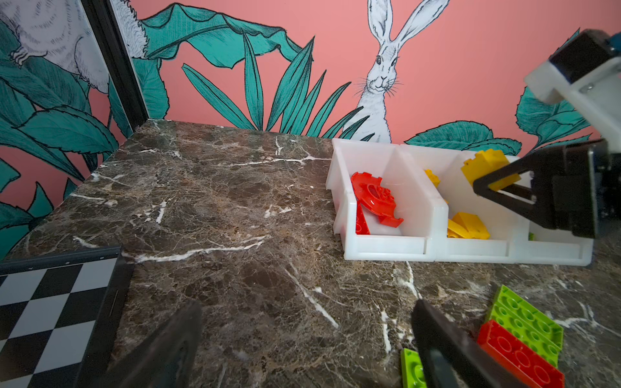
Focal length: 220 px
**To reach the checkered board near 61,294, which way would the studs-up lime brick near 514,313 need to slide across the image, right or left?**
left

**if the gripper stays where it is, does the yellow brick near 490,159 have to go left to line up with it?**
yes

**Which way does the studs-up lime brick near 514,313 have to go in the picture to reach the yellow brick near 490,159? Up or down?**
up

**When the checkered board near 61,294 is moved to the yellow brick near 490,159, is the motion up or down in the image?**
up

